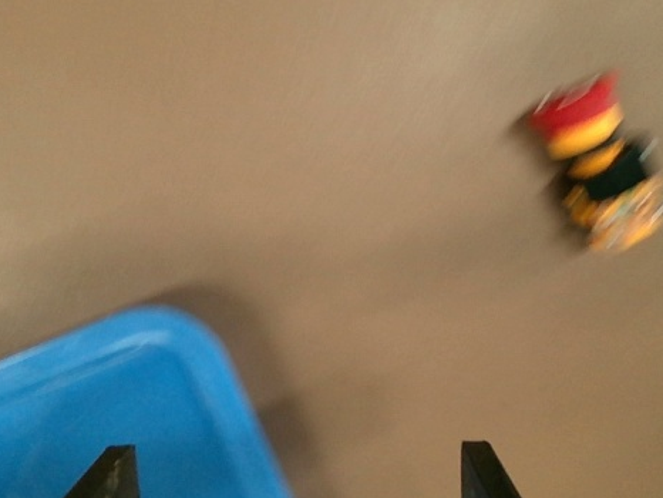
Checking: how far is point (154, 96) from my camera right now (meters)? 0.258m
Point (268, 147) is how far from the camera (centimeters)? 26.6cm
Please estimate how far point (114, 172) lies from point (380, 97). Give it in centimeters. 13.2cm
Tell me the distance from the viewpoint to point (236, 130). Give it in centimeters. 26.3cm
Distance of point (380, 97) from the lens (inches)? 10.5in
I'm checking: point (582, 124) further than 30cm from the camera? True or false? False
